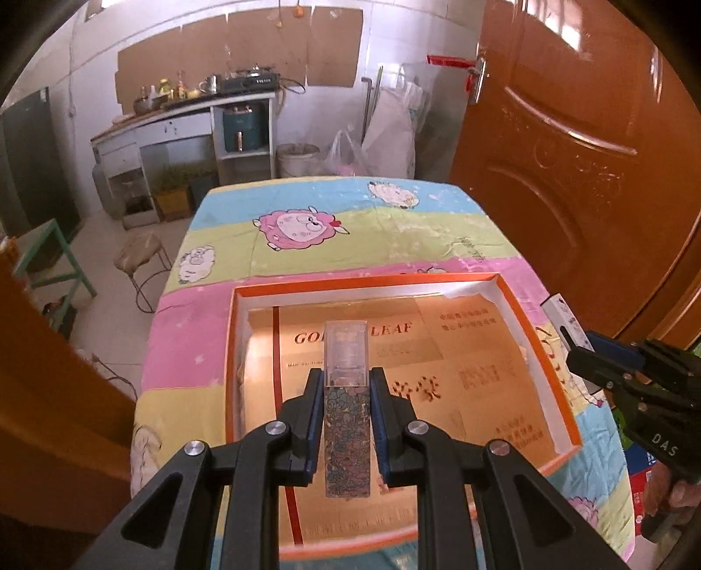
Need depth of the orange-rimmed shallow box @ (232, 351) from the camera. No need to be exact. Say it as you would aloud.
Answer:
twenty-one centimetres
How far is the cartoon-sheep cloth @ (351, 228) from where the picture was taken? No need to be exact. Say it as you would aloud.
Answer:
thirty-seven centimetres
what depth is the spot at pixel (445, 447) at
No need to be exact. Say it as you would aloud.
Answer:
seven centimetres
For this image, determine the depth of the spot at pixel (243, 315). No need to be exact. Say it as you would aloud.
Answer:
twenty-five centimetres
